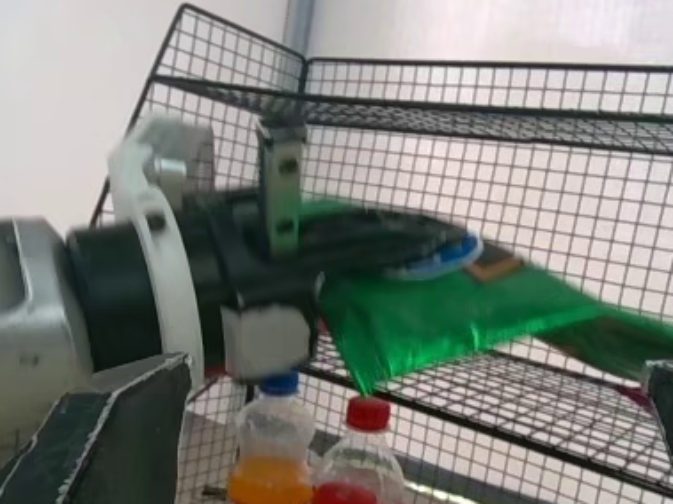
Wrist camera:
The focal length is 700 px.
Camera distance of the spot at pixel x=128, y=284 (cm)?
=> 19.0 centimeters
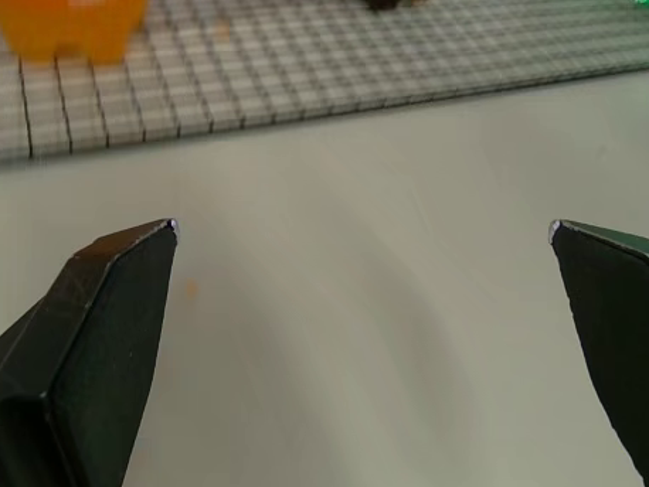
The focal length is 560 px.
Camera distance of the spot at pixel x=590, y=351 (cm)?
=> 9.3 centimeters
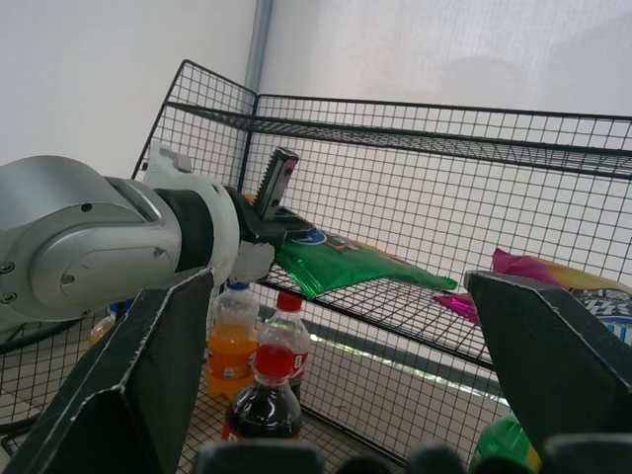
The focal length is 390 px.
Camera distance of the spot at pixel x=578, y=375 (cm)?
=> 6.5 centimeters
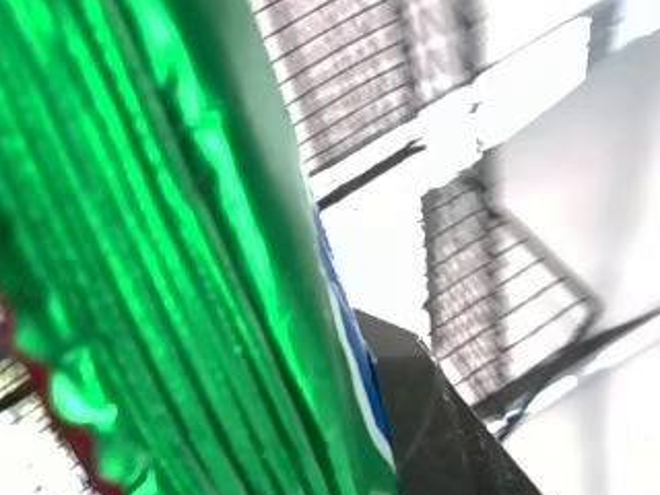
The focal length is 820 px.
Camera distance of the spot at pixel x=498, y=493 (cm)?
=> 6.9 centimeters
